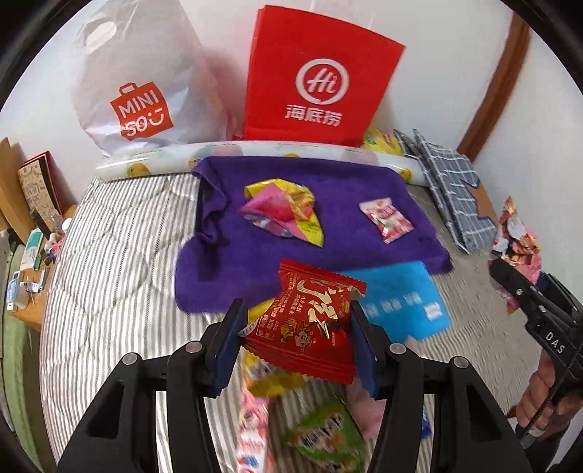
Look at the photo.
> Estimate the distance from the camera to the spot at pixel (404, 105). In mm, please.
446 millimeters
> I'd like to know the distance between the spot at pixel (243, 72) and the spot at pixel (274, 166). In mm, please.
226 millimeters
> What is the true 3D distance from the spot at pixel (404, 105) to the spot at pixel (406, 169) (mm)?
215 millimeters
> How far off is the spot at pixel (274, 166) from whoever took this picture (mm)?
327 millimeters
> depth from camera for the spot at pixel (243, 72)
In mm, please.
325 millimeters
